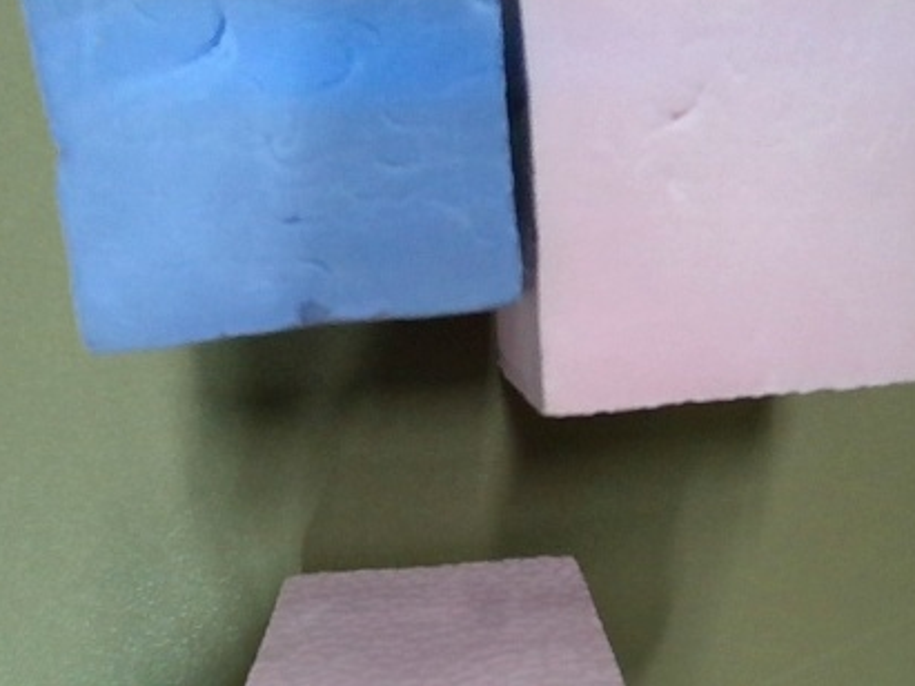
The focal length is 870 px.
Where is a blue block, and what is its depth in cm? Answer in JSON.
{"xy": [272, 76], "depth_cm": 11.0}
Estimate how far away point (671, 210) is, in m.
0.12
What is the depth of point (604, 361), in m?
0.12
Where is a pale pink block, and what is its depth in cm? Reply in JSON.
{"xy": [742, 76], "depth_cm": 11.4}
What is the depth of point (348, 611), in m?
0.15
